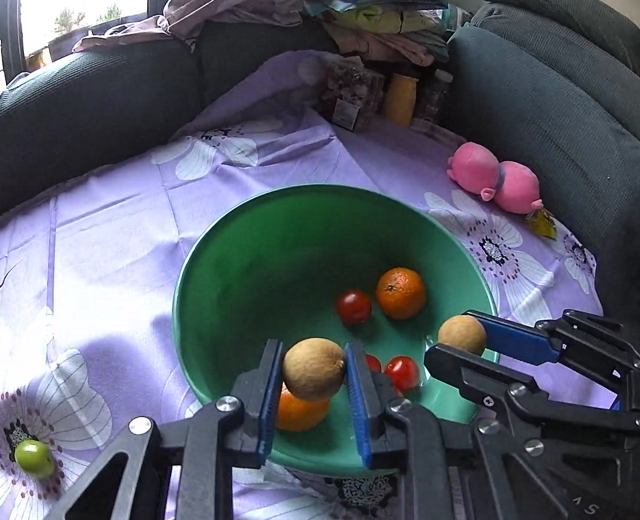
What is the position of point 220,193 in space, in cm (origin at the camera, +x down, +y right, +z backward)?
(-7.8, -11.4, -31.8)

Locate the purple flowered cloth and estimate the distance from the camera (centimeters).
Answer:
(103, 250), 25.2 centimeters

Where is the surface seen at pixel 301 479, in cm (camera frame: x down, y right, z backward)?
(14.2, -1.2, -15.0)

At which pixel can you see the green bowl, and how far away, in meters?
(269, 260), 0.247 meters

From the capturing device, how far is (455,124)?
0.567 m

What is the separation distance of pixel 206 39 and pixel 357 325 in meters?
0.527

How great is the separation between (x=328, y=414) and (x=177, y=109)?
1.650 ft

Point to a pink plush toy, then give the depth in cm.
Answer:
(493, 179), 40.4 cm

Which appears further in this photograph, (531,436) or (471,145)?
(471,145)

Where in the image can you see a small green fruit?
(35, 458)

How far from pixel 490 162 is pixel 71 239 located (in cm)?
60.5

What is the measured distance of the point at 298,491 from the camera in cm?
13.2

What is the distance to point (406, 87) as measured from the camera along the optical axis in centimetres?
53.3

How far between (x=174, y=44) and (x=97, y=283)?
0.419m

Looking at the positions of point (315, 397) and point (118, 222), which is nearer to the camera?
point (315, 397)

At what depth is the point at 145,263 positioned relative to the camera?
0.247 meters

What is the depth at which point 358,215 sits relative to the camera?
0.800ft

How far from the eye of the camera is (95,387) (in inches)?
5.93

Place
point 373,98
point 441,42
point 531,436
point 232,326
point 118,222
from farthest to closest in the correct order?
point 441,42 → point 373,98 → point 118,222 → point 232,326 → point 531,436

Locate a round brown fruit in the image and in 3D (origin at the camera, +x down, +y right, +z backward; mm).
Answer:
(314, 368), at (39, -2, -100)

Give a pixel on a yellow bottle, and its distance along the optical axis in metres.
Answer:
(401,98), 0.550 metres

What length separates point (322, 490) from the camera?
0.146 metres

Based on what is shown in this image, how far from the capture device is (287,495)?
0.124 m
